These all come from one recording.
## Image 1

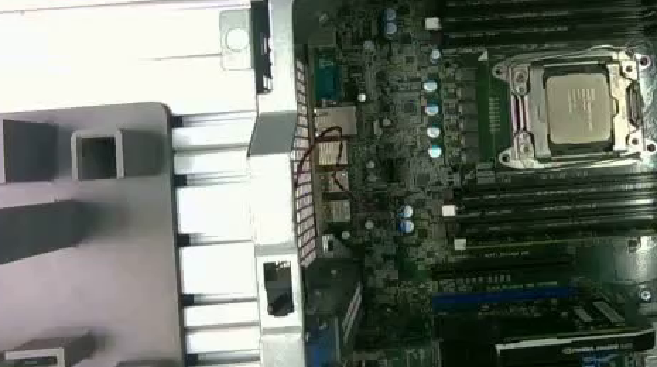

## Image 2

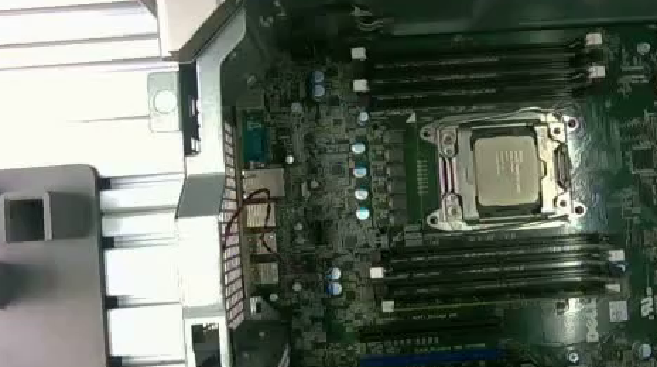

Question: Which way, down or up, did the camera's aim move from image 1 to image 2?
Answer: up

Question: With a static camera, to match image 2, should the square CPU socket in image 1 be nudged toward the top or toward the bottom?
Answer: toward the bottom

